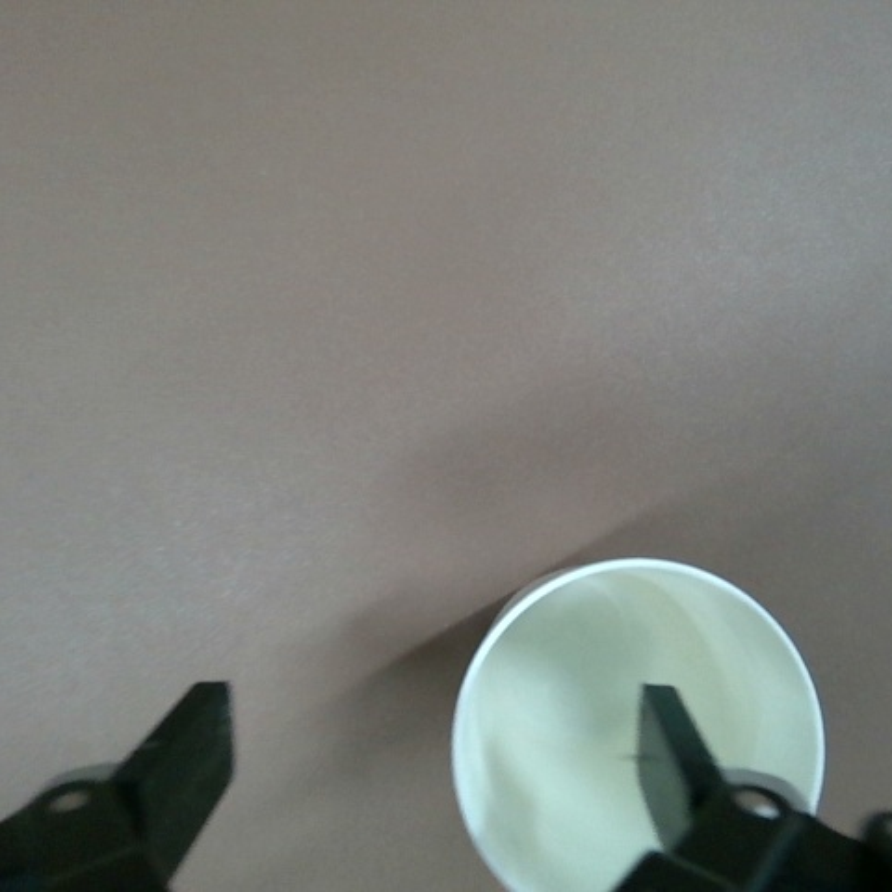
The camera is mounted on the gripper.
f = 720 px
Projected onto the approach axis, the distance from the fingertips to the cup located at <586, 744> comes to 57 millimeters.
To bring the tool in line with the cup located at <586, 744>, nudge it right.
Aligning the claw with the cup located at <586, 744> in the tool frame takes 43 millimeters right and 34 millimeters down.
